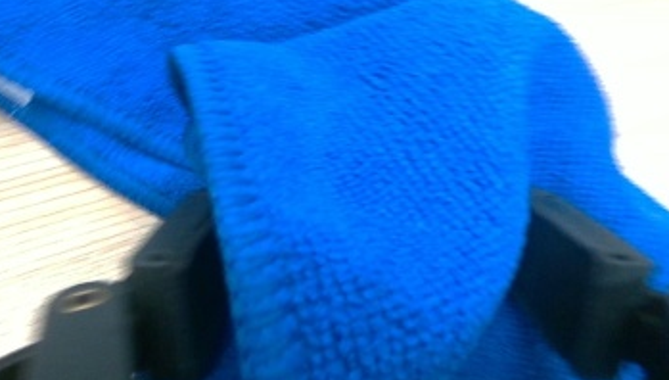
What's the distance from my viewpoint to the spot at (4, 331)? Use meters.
approx. 0.092 m
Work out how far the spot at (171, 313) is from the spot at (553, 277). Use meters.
approx. 0.068 m
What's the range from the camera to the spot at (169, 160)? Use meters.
approx. 0.095 m
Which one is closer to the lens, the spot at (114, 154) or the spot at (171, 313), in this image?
the spot at (171, 313)
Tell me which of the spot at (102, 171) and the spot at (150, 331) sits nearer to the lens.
the spot at (150, 331)
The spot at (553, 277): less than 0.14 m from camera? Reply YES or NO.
YES
